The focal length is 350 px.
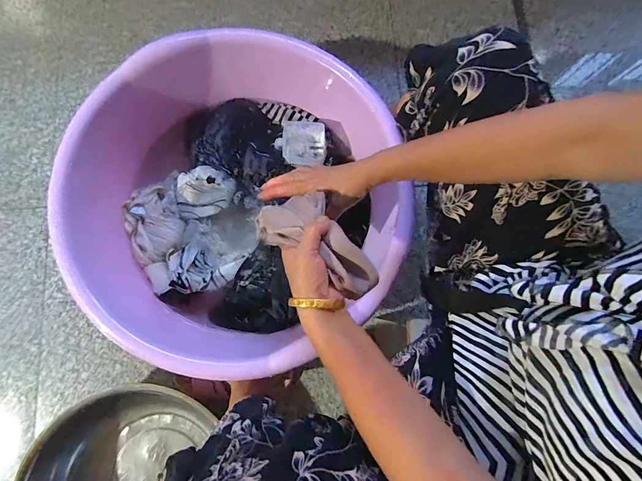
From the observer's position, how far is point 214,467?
0.343 m

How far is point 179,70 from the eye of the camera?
633mm

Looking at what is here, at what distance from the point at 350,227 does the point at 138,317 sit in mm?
400

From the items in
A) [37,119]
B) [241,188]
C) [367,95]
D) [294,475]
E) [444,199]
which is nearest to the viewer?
[294,475]

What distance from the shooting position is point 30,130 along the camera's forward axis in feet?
2.578

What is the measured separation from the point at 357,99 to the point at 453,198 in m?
0.276

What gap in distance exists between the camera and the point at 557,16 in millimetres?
909

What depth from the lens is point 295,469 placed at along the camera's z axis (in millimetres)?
341

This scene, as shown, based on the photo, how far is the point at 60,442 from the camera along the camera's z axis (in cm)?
63.2

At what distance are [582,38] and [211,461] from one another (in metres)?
1.336

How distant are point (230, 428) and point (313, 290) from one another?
0.208m

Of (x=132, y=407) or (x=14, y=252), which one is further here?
(x=14, y=252)

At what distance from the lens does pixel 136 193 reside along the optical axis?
0.672 m

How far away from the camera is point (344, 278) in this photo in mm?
375

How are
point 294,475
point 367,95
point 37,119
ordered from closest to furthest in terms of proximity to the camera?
1. point 294,475
2. point 367,95
3. point 37,119

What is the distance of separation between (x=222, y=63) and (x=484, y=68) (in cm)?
46.6

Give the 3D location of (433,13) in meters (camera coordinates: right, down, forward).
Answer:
(0.290, -0.586, 0.891)

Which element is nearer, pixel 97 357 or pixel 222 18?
pixel 97 357

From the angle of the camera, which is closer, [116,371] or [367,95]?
[367,95]

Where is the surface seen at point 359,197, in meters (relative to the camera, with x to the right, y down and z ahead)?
(0.049, -0.055, 0.441)

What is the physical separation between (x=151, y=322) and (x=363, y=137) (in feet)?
1.613

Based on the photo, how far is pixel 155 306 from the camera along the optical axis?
602 mm

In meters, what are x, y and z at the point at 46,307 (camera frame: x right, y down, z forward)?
(-0.569, 0.139, 0.717)
